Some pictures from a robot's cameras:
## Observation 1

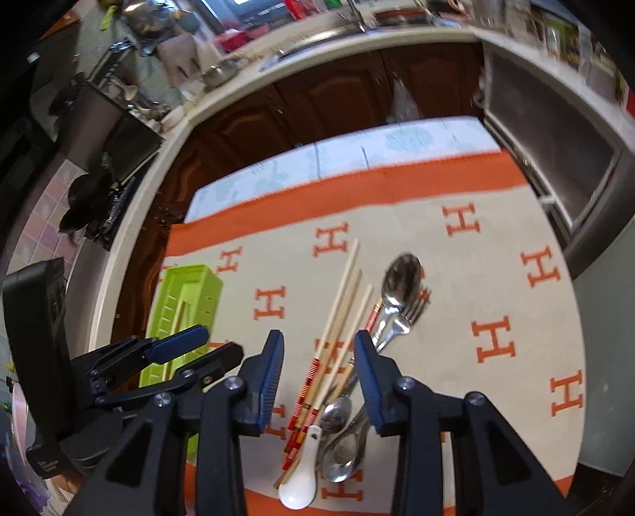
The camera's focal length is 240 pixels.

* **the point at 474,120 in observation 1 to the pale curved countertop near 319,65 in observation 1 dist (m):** 0.520
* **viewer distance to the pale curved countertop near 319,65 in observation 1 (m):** 0.555
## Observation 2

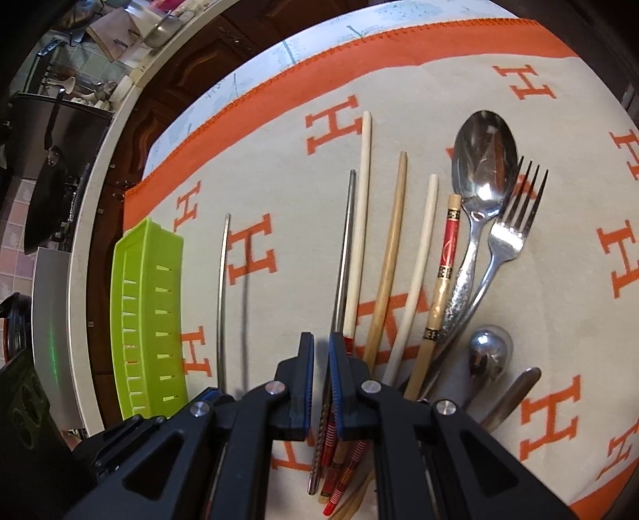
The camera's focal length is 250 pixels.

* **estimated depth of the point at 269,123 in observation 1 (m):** 0.742
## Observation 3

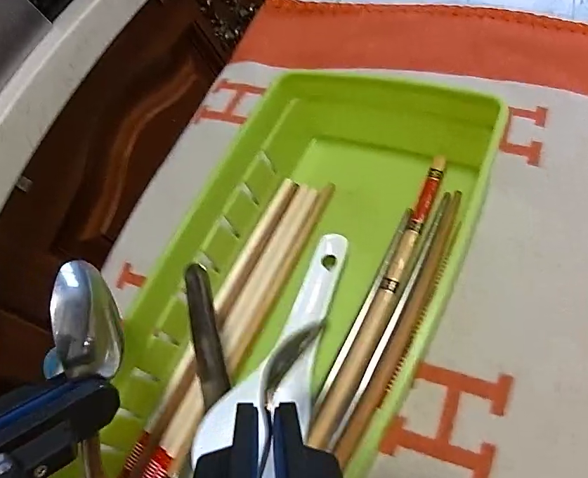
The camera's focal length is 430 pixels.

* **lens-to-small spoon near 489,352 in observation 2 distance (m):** 0.097
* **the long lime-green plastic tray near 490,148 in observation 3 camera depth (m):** 0.150
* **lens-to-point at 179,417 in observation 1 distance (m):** 0.061
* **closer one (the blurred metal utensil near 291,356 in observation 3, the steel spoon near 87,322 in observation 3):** steel spoon
